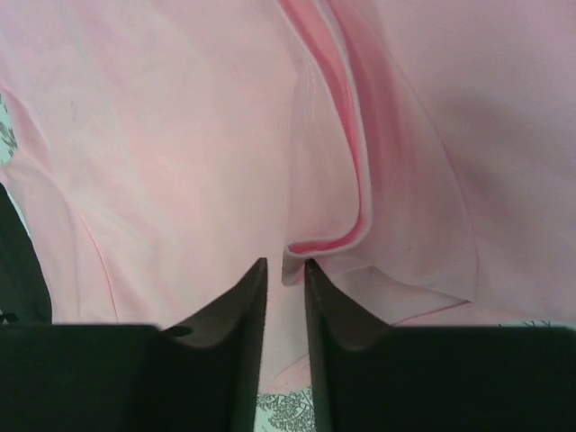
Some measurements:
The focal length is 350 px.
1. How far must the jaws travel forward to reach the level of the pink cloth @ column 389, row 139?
around 42 mm
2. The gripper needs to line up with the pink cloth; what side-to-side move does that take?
right 44 mm
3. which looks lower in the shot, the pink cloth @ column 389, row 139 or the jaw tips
the jaw tips
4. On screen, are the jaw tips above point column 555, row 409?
yes
